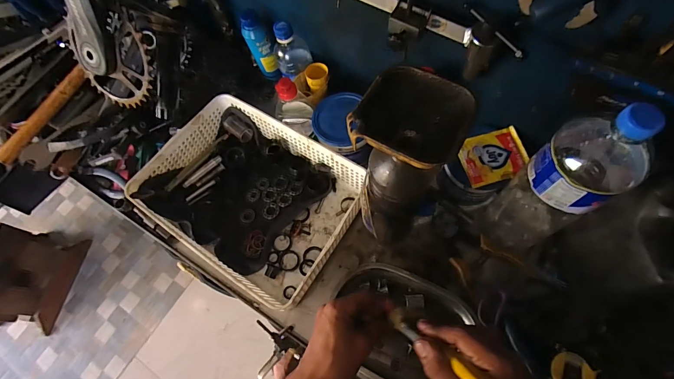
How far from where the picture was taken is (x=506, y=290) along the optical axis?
512 mm

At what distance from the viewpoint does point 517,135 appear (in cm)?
51.7

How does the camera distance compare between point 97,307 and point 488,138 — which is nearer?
point 488,138

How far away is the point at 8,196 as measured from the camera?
33.05 inches

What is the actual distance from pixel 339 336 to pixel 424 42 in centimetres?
39.7

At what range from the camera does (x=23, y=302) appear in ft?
4.312

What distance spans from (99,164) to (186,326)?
3.083 ft

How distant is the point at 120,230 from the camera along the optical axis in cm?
151.3

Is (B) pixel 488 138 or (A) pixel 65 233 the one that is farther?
(A) pixel 65 233

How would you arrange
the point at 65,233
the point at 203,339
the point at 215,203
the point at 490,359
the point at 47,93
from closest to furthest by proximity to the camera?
the point at 490,359 < the point at 215,203 < the point at 47,93 < the point at 203,339 < the point at 65,233

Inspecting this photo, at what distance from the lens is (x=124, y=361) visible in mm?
1319

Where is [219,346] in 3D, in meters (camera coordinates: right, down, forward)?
(-0.453, 0.605, 1.327)

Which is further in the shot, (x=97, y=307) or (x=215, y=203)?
(x=97, y=307)

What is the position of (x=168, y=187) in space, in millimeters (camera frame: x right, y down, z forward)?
(-289, -3, 589)

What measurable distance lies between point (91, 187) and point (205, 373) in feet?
3.103

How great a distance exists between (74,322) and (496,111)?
1.686 meters

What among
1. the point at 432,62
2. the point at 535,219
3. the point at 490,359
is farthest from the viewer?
the point at 535,219

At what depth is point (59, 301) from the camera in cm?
137.9

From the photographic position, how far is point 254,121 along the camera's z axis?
0.630 m

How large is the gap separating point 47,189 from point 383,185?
960mm

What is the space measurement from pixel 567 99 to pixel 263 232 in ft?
1.552

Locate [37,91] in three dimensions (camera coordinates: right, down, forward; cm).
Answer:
(-58.4, -19.1, 67.0)

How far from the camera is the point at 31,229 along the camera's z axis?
4.899 ft
